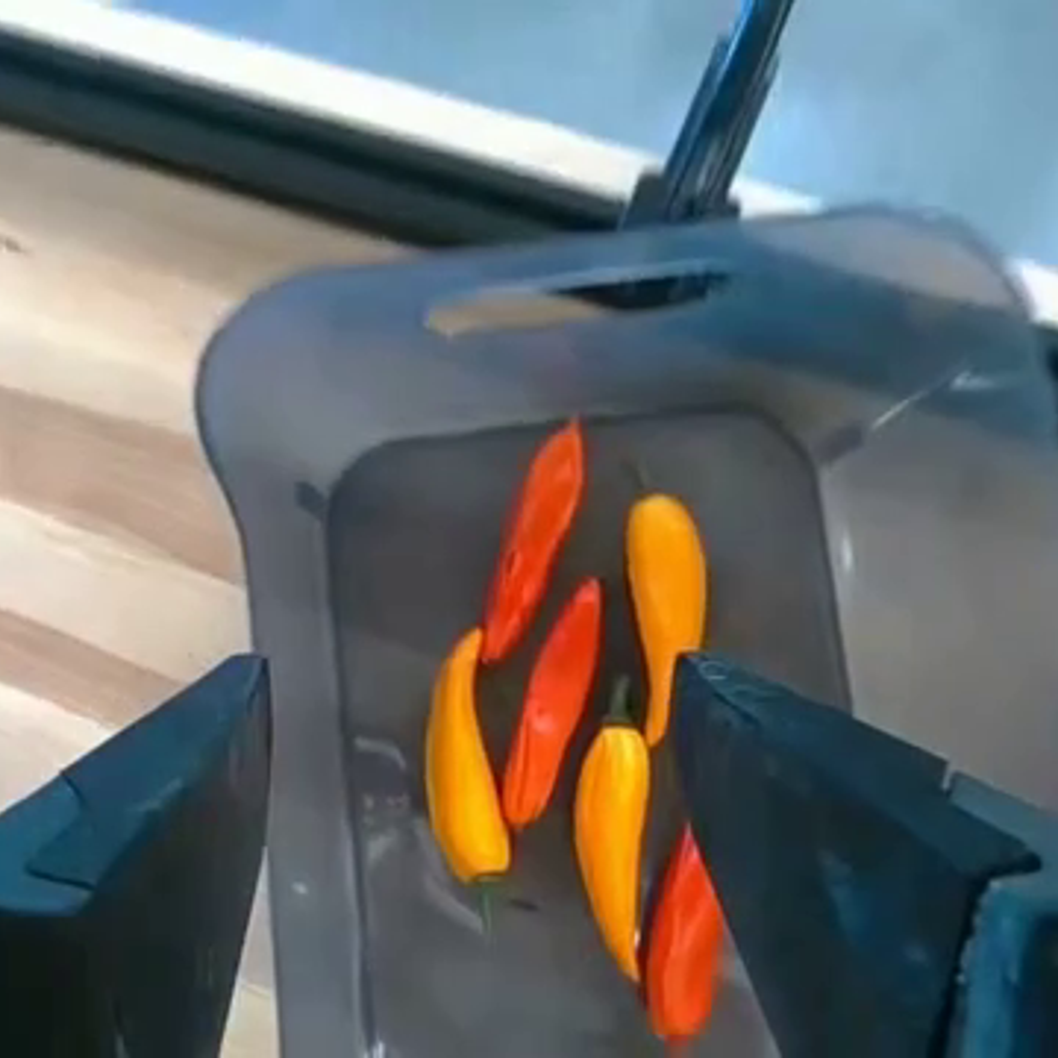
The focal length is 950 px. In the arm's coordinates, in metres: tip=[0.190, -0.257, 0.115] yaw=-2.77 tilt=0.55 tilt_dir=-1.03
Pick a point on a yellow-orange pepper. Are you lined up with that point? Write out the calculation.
Yellow-orange pepper: at (462, 797)
Spot straight below the gripper: (499, 698)
Error right in the image ≈ -0.008 m
Error up in the image ≈ -0.021 m
Image right, in the arm's axes = (cos(yaw), sin(yaw)) = (cos(-2.77), sin(-2.77)) = (-0.932, -0.363)
Image up, in the arm's axes = (-sin(yaw), cos(yaw)) = (0.363, -0.932)
Move = error right × image right + error up × image up = -0.008 × (-0.932, -0.363) + (-0.021) × (0.363, -0.932) = (0.000, 0.022) m
New position = tip + move = (0.190, -0.257) + (0.000, 0.022) = (0.190, -0.235) m
Distance to move = √(0.000² + 0.022²) = 0.022 m
Lined up (within 0.02 m)? 0.022 ≥ 0.02, so no
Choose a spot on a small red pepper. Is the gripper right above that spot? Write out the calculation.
Small red pepper: at (686, 927)
Spot straight below the gripper: (499, 698)
Error right in the image ≈ 0.040 m
Error up in the image ≈ -0.049 m
Image right, in the arm's axes = (cos(yaw), sin(yaw)) = (cos(-2.77), sin(-2.77)) = (-0.932, -0.363)
Image up, in the arm's axes = (-sin(yaw), cos(yaw)) = (0.363, -0.932)
Move = error right × image right + error up × image up = 0.040 × (-0.932, -0.363) + (-0.049) × (0.363, -0.932) = (-0.055, 0.031) m
New position = tip + move = (0.190, -0.257) + (-0.055, 0.031) = (0.135, -0.226) m
Distance to move = √((-0.055)² + 0.031²) = 0.063 m
Lined up (within 0.02 m)? 0.063 ≥ 0.02, so no
